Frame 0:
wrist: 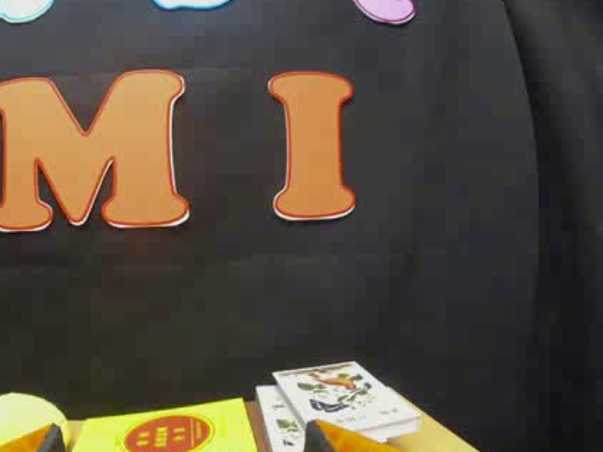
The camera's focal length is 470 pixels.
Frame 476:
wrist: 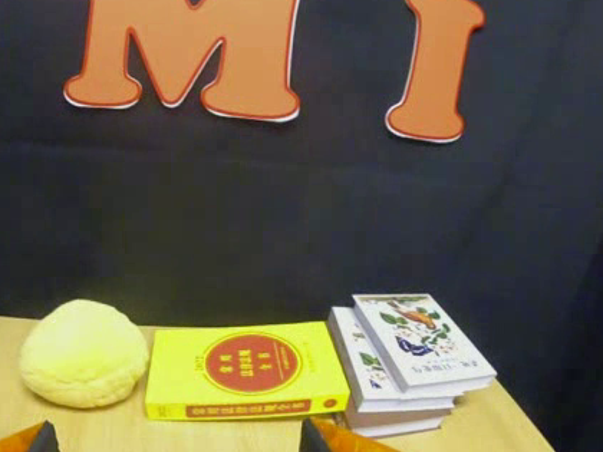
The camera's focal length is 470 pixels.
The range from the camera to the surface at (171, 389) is 55.3 centimetres.
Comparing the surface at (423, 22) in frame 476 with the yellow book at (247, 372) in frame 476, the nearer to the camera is the yellow book at (247, 372) in frame 476.
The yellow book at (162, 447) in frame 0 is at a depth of 56.0 centimetres.
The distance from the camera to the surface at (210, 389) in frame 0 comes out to 84.1 centimetres.
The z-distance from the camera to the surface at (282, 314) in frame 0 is 87.6 centimetres.
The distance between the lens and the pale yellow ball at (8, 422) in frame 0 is 48.2 centimetres.
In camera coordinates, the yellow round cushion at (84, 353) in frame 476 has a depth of 49.8 centimetres.
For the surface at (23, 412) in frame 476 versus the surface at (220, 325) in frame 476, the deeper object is the surface at (220, 325) in frame 476.
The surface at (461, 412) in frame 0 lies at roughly 97.8 centimetres from the camera.
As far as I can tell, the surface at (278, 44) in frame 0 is 84.5 centimetres from the camera.
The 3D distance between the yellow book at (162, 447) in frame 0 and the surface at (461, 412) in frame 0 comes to 71.9 centimetres.
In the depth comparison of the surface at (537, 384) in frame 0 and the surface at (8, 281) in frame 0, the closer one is the surface at (8, 281) in frame 0.
